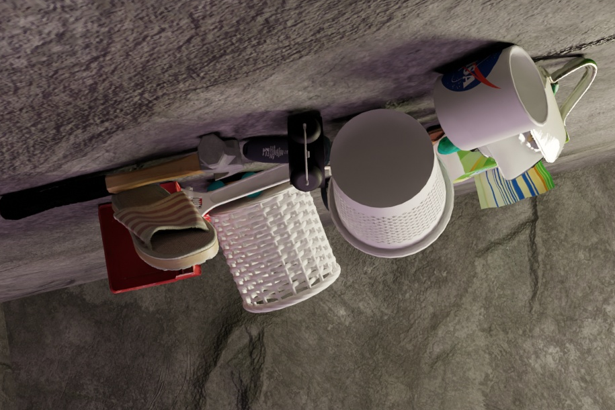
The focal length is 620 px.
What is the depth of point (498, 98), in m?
0.643
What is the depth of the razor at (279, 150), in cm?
84.8
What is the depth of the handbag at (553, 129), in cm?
78.3
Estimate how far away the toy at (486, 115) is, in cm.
90.8
